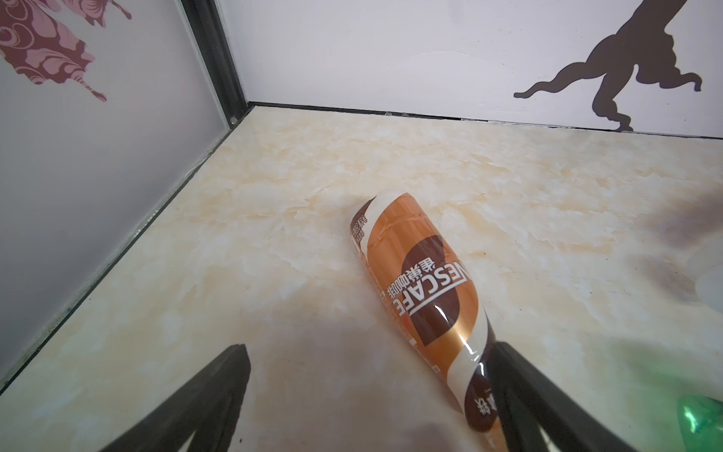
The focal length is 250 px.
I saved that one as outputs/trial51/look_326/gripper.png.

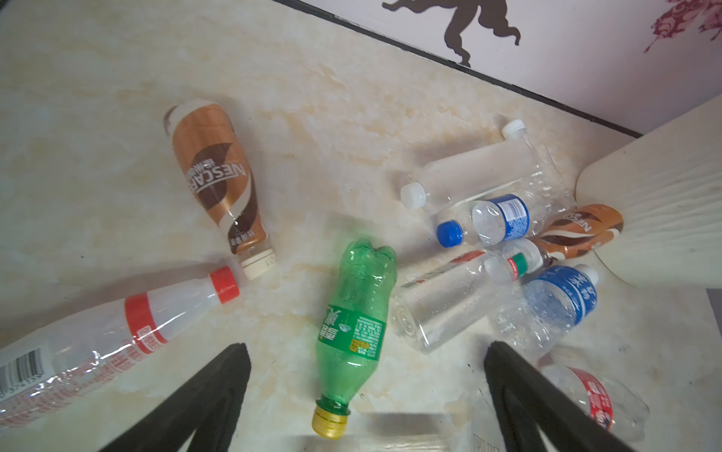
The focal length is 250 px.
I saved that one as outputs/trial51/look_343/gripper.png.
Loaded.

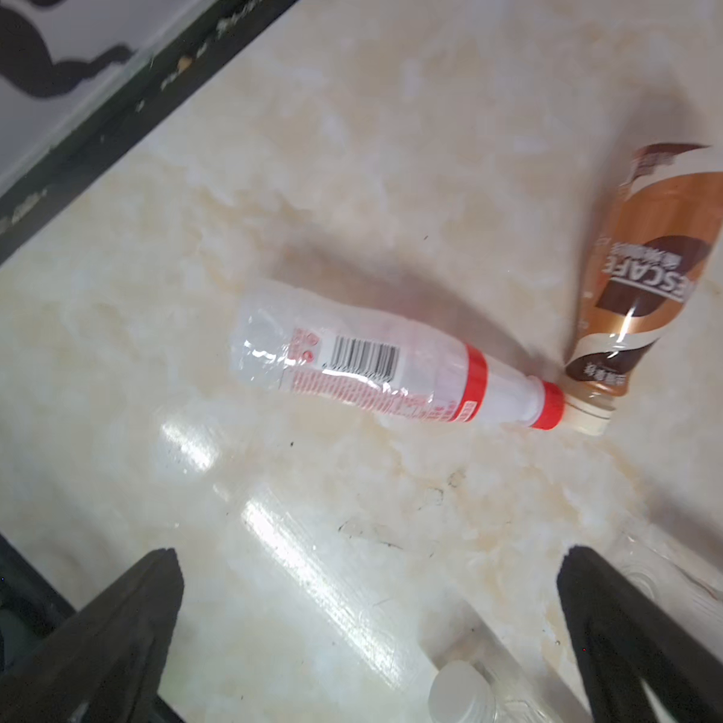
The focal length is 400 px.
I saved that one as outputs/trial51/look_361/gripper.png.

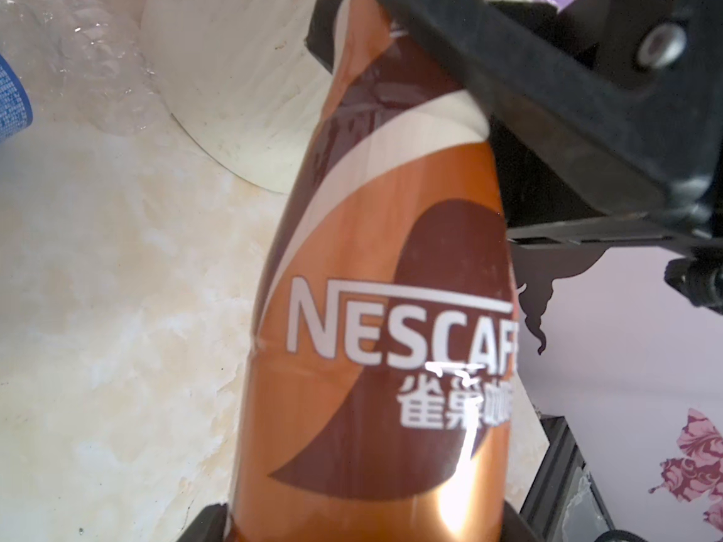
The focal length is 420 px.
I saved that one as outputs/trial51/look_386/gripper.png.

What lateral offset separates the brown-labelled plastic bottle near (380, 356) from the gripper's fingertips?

right 0.6 cm

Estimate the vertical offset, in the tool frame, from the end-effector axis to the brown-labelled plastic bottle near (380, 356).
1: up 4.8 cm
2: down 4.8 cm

1

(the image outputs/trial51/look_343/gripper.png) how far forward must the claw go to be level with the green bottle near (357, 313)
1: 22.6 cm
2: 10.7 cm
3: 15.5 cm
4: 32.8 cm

2

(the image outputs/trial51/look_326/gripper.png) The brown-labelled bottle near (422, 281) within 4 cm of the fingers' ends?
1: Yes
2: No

2

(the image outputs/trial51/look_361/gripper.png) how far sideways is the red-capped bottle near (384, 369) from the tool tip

right 1.2 cm

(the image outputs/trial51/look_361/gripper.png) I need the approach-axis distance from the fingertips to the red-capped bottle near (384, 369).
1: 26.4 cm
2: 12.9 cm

2

